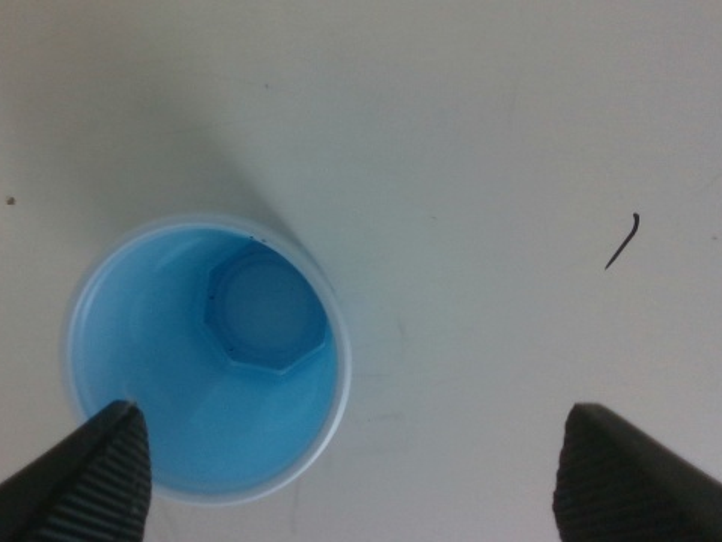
Question: Any cup in view? True or false?
Answer: True.

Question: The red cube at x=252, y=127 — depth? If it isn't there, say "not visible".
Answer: not visible

